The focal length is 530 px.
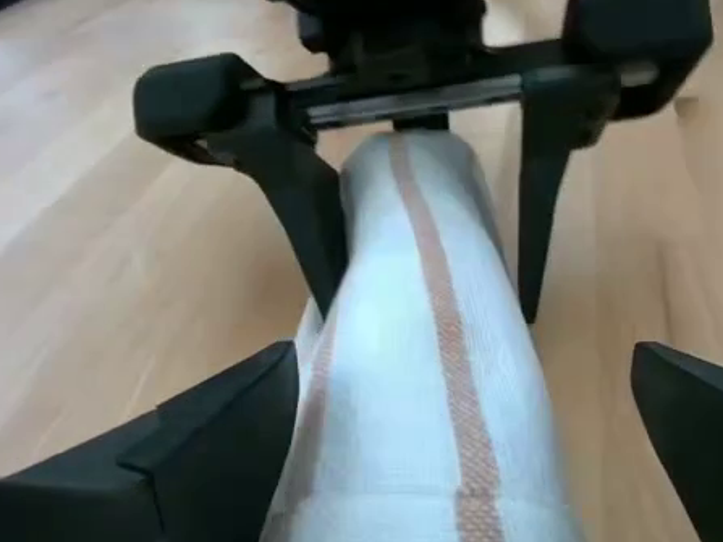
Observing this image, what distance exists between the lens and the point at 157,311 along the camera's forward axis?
0.241 metres

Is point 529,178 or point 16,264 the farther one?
point 16,264

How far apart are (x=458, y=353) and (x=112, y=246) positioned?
21.9 centimetres

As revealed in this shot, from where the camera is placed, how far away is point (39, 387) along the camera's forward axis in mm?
219

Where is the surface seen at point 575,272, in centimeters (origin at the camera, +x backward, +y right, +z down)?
(-22.4, 9.5, 0.1)

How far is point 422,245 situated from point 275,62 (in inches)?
12.91

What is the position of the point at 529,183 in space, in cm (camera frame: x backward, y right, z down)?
(-17.7, 5.8, -3.0)

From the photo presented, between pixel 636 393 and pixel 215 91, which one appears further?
pixel 215 91

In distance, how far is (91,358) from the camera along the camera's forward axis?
226mm

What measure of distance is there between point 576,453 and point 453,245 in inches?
3.28

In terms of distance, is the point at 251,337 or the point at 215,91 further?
the point at 251,337

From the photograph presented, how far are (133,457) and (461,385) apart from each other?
68 millimetres

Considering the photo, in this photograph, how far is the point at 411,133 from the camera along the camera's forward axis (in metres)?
0.205

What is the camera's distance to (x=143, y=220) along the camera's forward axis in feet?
0.959

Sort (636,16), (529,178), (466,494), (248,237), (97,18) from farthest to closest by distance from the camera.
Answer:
(97,18) → (248,237) → (529,178) → (636,16) → (466,494)

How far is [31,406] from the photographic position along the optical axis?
0.213 meters

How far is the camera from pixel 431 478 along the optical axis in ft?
0.314

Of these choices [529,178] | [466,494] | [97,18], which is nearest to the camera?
[466,494]

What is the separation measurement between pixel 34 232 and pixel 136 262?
0.237 ft

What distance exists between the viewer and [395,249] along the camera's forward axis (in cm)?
15.5

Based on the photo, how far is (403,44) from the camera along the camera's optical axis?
0.182 m

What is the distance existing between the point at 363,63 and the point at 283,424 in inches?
5.27

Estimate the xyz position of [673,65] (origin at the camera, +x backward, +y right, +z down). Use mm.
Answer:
(-152, 96, -63)
